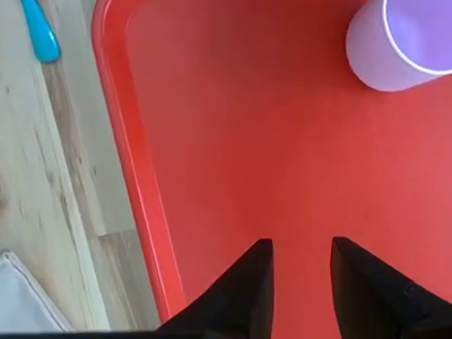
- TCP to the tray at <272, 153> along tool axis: 233 millimeters
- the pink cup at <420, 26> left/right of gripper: Right
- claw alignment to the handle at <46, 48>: Left: 195 millimeters, up: 62 millimeters
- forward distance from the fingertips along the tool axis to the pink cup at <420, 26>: 250 millimeters
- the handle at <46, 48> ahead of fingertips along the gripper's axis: 227 millimeters
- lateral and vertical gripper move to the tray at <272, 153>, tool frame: Left: 6 millimeters, down: 29 millimeters
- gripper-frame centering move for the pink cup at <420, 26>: Right: 122 millimeters, up: 80 millimeters
